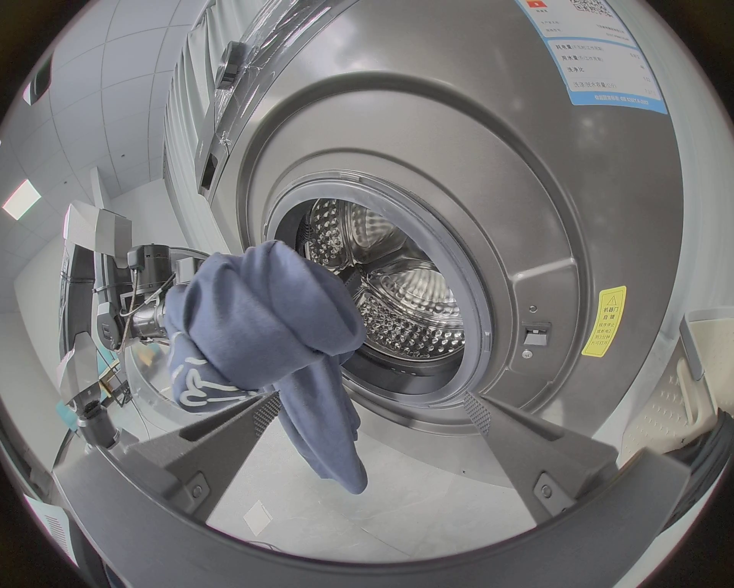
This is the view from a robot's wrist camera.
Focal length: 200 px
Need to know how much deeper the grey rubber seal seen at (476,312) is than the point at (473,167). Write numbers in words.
Four centimetres

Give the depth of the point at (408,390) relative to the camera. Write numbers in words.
Twenty-nine centimetres

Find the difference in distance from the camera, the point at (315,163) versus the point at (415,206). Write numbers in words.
Three centimetres

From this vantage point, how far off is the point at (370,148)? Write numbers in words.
Twelve centimetres

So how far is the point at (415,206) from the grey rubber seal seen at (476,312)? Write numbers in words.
Nine centimetres

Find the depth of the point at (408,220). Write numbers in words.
Thirteen centimetres

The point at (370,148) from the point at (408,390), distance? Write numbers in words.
Thirty-one centimetres

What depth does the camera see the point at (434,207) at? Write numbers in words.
Twelve centimetres

